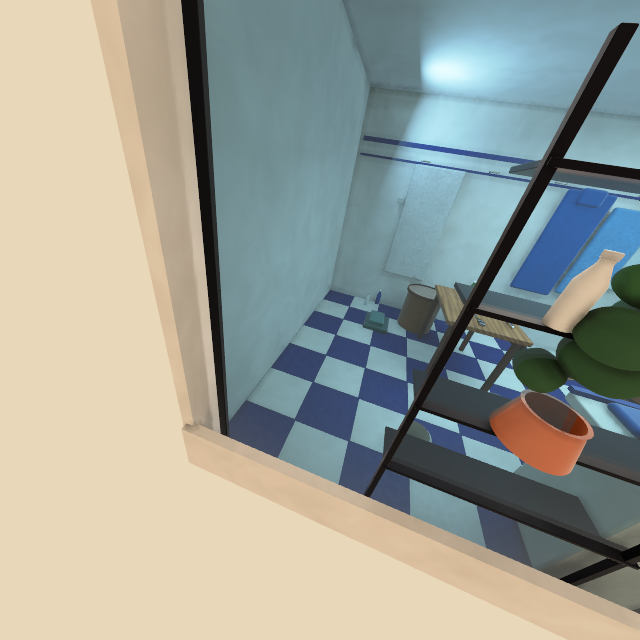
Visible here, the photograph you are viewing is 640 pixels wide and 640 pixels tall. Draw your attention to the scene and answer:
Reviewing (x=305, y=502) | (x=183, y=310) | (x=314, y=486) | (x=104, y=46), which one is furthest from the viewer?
(x=305, y=502)

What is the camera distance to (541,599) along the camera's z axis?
1.047 metres

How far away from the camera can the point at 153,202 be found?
0.768m

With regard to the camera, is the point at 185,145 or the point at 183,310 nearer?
the point at 185,145

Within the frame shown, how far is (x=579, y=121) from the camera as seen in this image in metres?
0.493

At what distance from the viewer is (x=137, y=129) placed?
26.54 inches

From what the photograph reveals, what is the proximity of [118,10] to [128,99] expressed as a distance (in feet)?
0.532

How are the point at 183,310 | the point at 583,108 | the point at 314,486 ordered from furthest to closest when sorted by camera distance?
1. the point at 314,486
2. the point at 183,310
3. the point at 583,108

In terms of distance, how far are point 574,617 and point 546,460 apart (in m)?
0.961

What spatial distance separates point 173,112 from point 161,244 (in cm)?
40.9

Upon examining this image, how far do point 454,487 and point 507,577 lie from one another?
1.280 feet

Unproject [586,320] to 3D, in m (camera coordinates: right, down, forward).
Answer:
(0.701, 0.001, 0.624)

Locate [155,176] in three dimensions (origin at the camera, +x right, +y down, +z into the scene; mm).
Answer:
(-520, -454, 751)

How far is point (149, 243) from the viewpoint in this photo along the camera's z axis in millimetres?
850

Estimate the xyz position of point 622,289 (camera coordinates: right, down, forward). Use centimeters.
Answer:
(76.0, -7.7, 59.6)

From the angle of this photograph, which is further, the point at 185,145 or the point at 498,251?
the point at 185,145

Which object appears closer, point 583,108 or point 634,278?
point 583,108

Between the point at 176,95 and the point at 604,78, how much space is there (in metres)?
1.063

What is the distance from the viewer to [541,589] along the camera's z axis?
1.014 metres

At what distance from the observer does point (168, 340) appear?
3.520 ft

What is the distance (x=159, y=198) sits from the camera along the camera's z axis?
783mm

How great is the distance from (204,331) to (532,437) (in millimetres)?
1395

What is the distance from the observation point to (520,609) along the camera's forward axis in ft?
3.721
